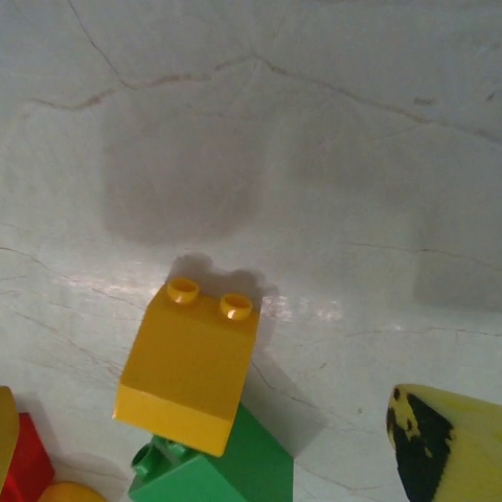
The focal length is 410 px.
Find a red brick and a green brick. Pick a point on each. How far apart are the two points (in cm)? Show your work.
Red brick: at (27, 469), depth: about 15.8 cm
Green brick: at (232, 463), depth: about 11.7 cm
Difference in the image plane: about 8.0 cm
Depth difference = 15.8 - 11.7 = 4.1 cm
Total distance = sqrt(difference in the image plane^2 + depth difference^2) = sqrt(8.0^2 + 4.1^2) = 9.0 cm
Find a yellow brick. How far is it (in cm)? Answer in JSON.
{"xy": [188, 356], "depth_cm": 11.2}
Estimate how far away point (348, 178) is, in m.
0.11
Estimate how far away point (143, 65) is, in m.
0.11
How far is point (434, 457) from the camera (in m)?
0.08
